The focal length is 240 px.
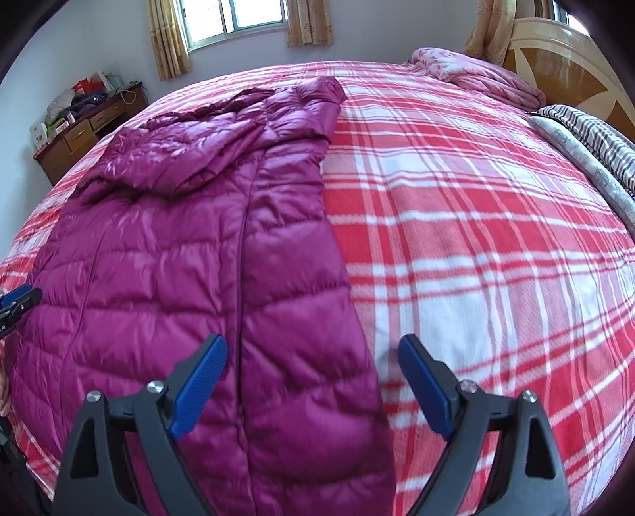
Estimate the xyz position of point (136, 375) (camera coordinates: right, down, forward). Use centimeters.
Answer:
(-9.1, 5.5, 9.5)

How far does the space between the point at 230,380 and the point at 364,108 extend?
391 mm

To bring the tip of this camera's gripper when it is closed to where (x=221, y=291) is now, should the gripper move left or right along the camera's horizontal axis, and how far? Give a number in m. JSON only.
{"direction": "left", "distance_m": 0.048}

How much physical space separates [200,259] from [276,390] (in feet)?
0.282

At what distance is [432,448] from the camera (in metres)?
0.079

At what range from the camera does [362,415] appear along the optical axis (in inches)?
3.36

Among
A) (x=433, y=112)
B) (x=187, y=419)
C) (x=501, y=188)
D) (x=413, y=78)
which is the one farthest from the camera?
(x=413, y=78)

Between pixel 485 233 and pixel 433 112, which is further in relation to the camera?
pixel 433 112

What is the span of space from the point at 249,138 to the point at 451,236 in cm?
18.9

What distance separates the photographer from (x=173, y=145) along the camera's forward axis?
0.687 ft

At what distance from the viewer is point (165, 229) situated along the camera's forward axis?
0.505ft

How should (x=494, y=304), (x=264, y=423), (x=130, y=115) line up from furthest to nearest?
(x=130, y=115) → (x=494, y=304) → (x=264, y=423)

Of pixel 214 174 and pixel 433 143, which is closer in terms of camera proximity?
pixel 214 174

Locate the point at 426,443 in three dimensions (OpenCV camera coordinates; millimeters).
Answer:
(53, 79, 81)

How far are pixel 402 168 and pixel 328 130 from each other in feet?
0.267

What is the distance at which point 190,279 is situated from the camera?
0.126m

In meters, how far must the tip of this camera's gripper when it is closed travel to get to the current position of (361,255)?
0.055

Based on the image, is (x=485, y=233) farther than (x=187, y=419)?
Yes

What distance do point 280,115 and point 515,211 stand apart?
0.865ft

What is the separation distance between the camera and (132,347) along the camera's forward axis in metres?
0.104

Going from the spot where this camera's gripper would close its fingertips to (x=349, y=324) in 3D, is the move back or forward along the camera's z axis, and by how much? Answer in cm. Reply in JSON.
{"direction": "back", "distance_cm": 2.5}

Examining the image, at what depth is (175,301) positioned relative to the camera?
0.120 meters

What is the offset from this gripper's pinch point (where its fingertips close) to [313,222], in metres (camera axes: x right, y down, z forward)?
(0.001, -0.064, 0.010)

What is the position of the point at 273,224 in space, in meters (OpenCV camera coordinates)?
(-0.022, -0.028, 0.140)

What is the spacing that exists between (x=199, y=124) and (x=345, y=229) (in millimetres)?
245

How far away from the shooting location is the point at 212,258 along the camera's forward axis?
5.25 inches

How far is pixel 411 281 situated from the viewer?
12.6cm
